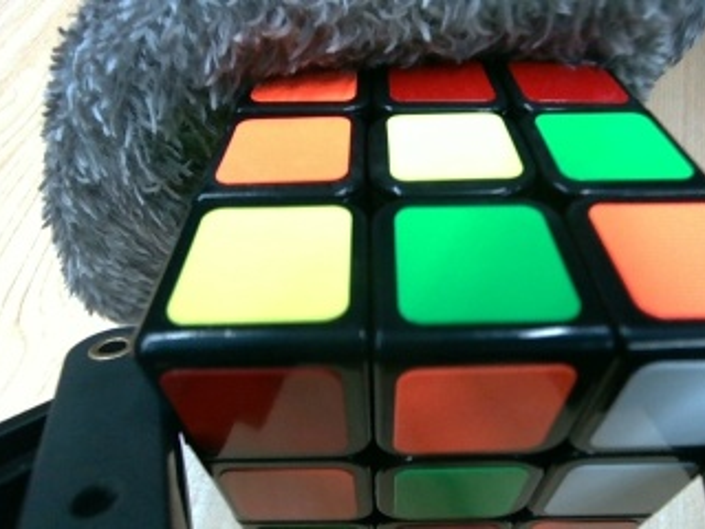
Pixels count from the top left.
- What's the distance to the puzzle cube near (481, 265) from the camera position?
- I'd estimate 0.053 m.
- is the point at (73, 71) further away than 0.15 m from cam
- no
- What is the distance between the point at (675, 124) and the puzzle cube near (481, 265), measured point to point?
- Just about 0.187 m.
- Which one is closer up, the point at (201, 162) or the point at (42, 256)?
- The point at (201, 162) is the nearer one.
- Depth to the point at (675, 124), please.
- It's roughly 0.186 m from the lens.
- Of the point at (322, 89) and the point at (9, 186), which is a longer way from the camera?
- The point at (9, 186) is deeper.
